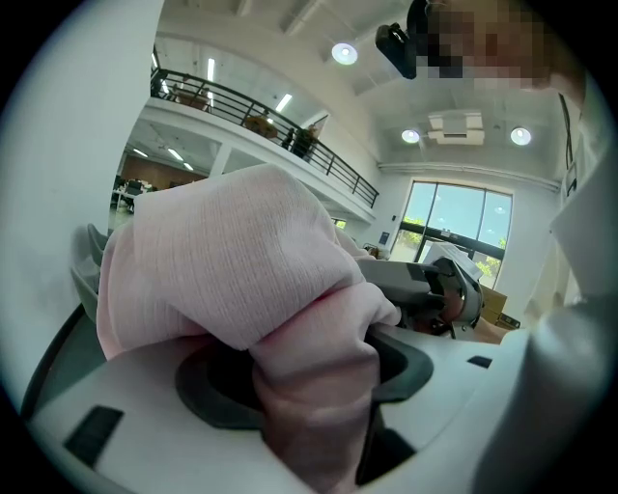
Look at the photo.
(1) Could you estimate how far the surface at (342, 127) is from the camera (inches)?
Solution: 162.3 in
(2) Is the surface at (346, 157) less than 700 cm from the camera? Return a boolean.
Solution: true
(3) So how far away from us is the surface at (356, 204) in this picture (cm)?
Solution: 493.4 cm
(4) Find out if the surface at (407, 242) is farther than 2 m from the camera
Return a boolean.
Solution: true
